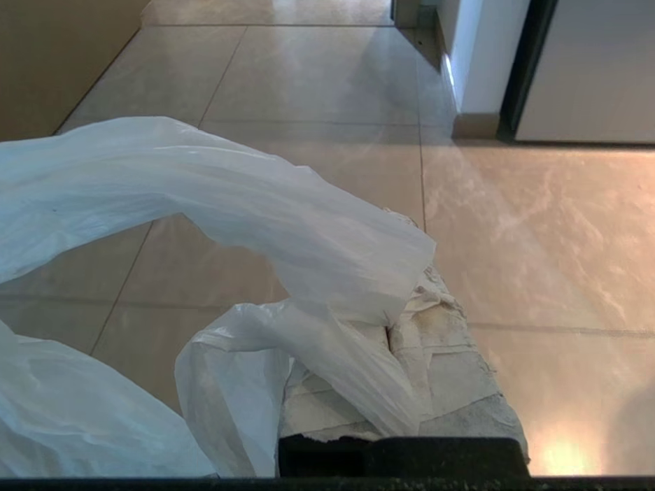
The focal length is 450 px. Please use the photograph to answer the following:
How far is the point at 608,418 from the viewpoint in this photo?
27.72 inches

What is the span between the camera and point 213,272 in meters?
0.931

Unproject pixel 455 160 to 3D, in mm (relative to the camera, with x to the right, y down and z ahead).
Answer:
(322, -215, 1139)

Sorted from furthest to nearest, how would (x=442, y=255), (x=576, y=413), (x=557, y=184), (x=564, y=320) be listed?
(x=557, y=184), (x=442, y=255), (x=564, y=320), (x=576, y=413)

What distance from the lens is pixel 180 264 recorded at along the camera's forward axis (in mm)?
949

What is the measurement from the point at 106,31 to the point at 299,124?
2.596ft

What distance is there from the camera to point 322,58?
1518 millimetres

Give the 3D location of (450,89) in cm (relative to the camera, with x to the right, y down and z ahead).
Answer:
(35.2, -45.0, 129.3)

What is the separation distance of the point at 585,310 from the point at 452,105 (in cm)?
65.6

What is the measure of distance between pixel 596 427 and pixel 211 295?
2.320 ft

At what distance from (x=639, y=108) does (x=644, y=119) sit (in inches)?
1.56

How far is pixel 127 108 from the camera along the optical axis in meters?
1.356

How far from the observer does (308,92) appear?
137.9 centimetres

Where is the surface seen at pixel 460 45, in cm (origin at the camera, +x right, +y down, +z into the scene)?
(35.1, -53.0, 118.7)

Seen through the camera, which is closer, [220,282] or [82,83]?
[220,282]

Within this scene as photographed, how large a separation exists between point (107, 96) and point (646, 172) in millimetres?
1525

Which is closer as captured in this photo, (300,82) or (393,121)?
(393,121)

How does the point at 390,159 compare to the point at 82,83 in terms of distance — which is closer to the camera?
the point at 390,159

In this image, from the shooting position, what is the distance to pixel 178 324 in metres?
0.852

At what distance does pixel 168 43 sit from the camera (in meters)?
1.638

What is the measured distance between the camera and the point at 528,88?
104.3 cm

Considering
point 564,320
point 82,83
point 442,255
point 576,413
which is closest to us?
point 576,413

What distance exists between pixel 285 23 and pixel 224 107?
23.14 inches
